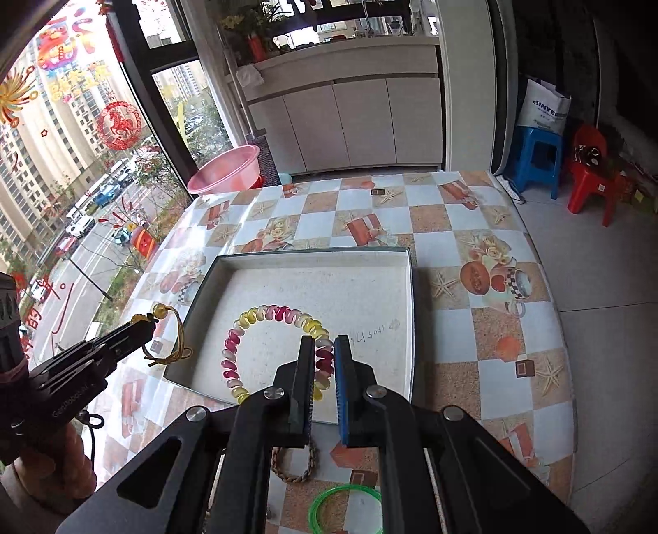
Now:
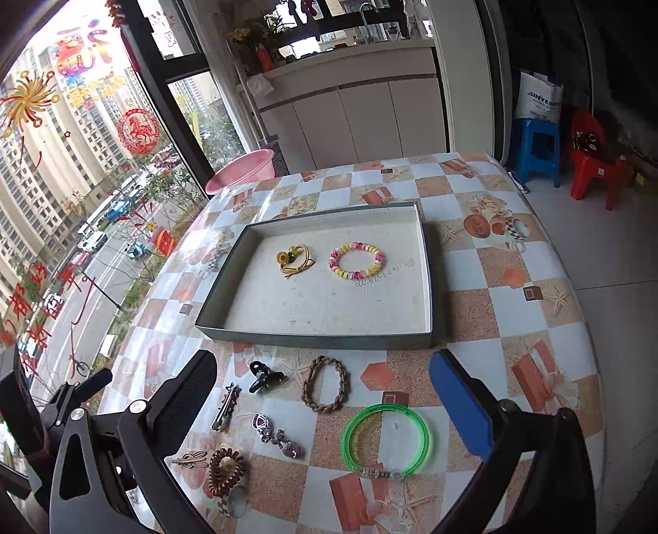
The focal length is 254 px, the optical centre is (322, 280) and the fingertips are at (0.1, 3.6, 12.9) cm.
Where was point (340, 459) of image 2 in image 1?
[307, 525]
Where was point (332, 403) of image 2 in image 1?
[301, 476]
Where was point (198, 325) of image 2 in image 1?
[166, 377]
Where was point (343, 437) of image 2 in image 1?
[310, 511]
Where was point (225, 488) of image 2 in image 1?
out of view
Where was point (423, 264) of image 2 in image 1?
[409, 328]
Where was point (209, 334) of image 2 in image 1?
[178, 385]
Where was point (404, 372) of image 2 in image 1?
[374, 453]
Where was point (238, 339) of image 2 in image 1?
[206, 396]
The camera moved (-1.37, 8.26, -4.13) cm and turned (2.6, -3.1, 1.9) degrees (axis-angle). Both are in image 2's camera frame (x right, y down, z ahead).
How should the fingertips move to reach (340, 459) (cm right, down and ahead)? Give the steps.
In image 1: (307, 525)
Lens distortion: too large to triangulate
Depth ~ 19.3 cm
Right of the camera ~ 1.7 cm
Down from the camera ~ 16.7 cm
From the fingertips = (right, down, depth) - fingertips = (1.7, 16.7, 19.3) - (0.1, 3.6, 12.9) = (1.6, 13.1, 6.4) cm
Would closing now pinch that exact spot? no
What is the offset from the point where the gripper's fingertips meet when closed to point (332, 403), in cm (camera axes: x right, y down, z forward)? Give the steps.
In image 1: (301, 476)
Lens distortion: too large to triangulate
Depth ~ 23.1 cm
Right of the camera ~ 1.0 cm
Down from the camera ~ 12.3 cm
From the fingertips = (right, down, depth) - fingertips = (1.0, 12.3, 23.1) - (0.1, 3.6, 12.9) = (0.9, 8.7, 10.2) cm
Would closing now pinch that exact spot? no
